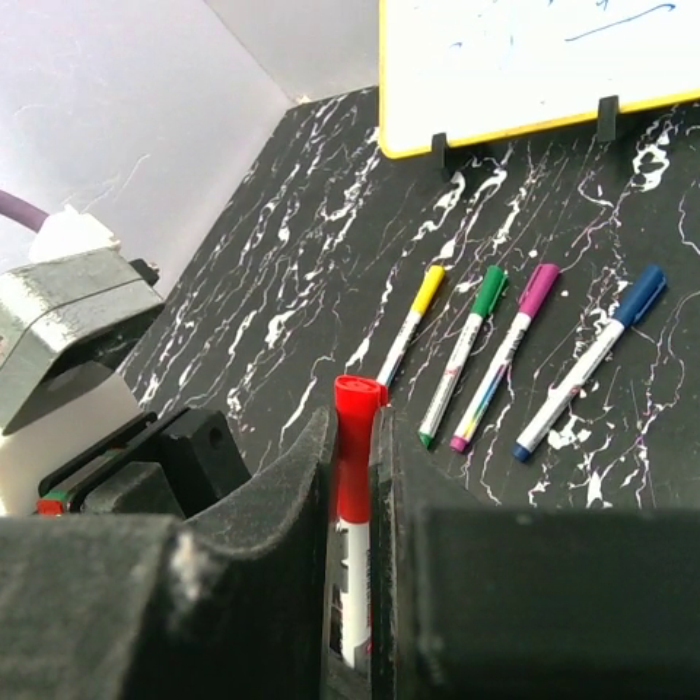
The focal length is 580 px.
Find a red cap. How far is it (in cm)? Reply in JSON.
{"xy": [359, 397], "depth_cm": 14.0}
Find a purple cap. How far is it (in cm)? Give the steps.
Location: (544, 276)
Endpoints: (523, 312), (551, 264)
Size in the image = sqrt((551 - 523)^2 + (312 - 264)^2) = 56 px
True size ≈ 3.8 cm
Depth = focal length * true size / size in the image = 580 * 3.8 / 56 = 39.4 cm
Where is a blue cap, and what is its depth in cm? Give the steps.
Location: (645, 290)
Endpoints: (621, 322), (662, 268)
Size in the image = sqrt((662 - 621)^2 + (322 - 268)^2) = 68 px
True size ≈ 4.0 cm
Depth = focal length * true size / size in the image = 580 * 4.0 / 68 = 34.1 cm
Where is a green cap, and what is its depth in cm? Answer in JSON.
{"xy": [493, 285], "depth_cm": 40.7}
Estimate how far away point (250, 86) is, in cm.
80.9
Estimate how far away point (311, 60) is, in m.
0.75
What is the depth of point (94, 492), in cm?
15.2
